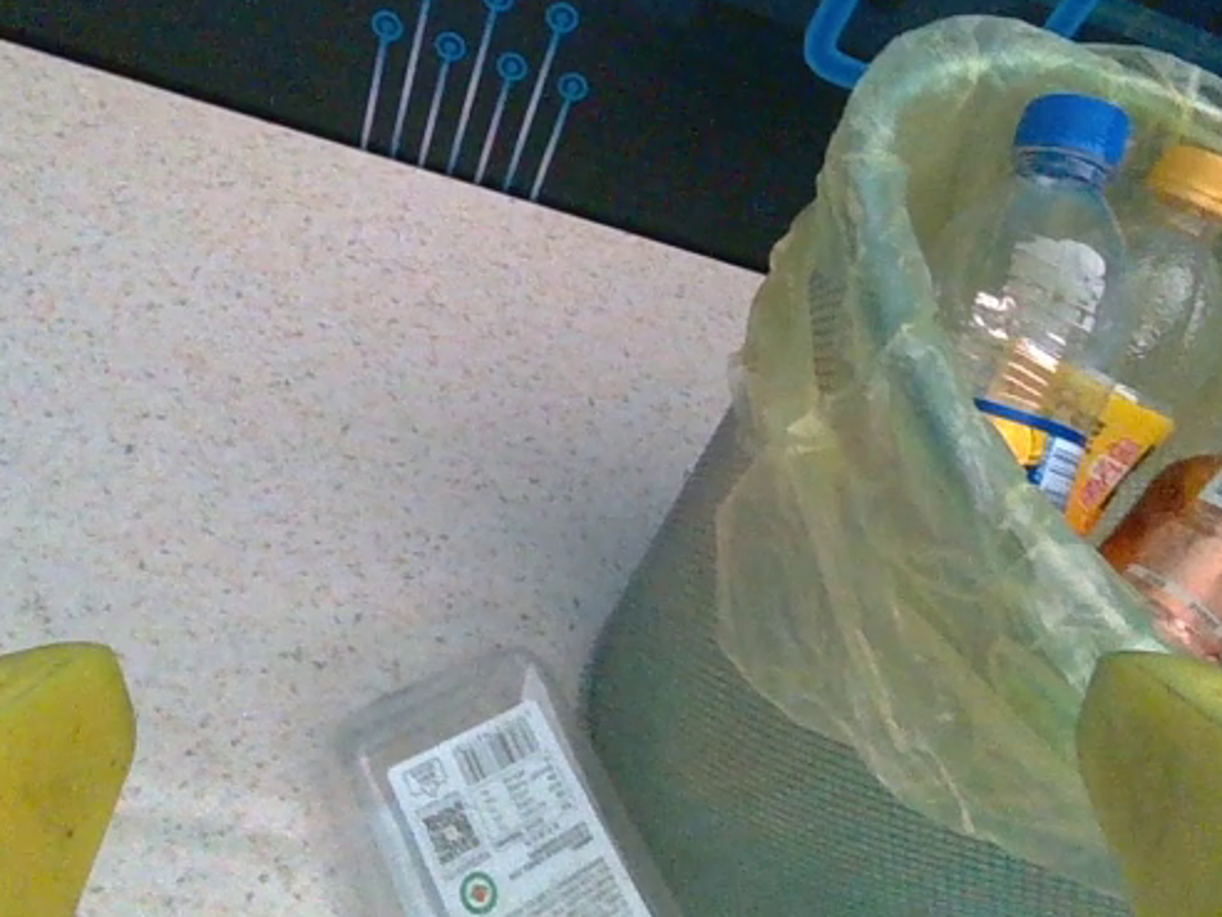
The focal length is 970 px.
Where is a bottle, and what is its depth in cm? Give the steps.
Position in the image: (1171, 289)
Endpoints: (1138, 464), (1203, 150)
Apparent size = √((1203 − 1138)² + (464 − 150)²) = 321 px
True size ≈ 10.4 cm
Distance = focal length × true size / apparent size = 970 × 10.4 / 321 = 31.4 cm
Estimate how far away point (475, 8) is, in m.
0.534
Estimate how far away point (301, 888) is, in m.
0.338
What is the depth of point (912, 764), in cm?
19.5
